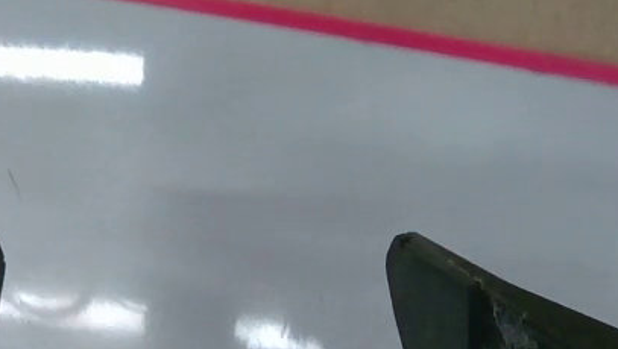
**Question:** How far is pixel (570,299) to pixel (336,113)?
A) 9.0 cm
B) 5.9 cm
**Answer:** A

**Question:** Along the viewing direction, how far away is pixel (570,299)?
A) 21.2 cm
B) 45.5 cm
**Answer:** A

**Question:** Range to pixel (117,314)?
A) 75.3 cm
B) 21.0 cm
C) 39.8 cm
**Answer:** B

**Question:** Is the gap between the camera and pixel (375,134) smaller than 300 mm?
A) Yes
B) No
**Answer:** A

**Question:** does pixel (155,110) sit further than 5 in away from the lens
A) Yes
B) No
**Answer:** A

